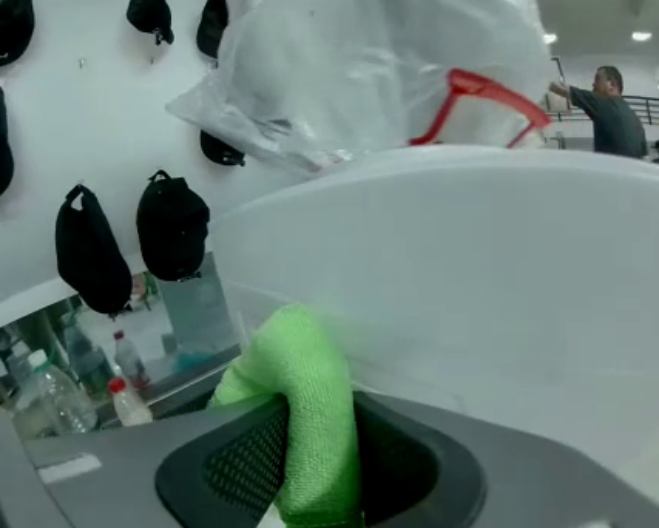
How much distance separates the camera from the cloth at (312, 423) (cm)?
About 8.2 cm.

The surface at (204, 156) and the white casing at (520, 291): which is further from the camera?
The surface at (204, 156).

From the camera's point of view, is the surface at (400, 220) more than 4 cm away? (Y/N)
Y.

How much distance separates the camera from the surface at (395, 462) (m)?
About 0.067 m.

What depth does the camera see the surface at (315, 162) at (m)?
About 0.164 m.

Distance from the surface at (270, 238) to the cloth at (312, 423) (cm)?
About 8.8 cm.

